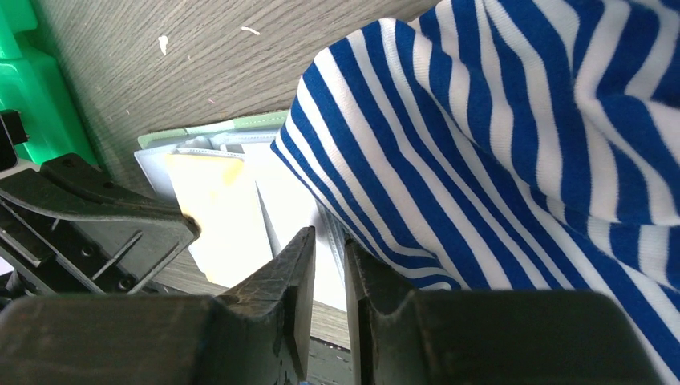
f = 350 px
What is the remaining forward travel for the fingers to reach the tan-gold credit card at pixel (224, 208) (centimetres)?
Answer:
3 cm
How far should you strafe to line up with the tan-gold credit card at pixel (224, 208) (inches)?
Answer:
2 in left
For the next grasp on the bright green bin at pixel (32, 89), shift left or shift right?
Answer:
Left
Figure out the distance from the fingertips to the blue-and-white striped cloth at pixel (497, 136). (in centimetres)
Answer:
9 cm
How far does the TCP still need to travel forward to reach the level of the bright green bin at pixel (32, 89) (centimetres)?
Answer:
13 cm
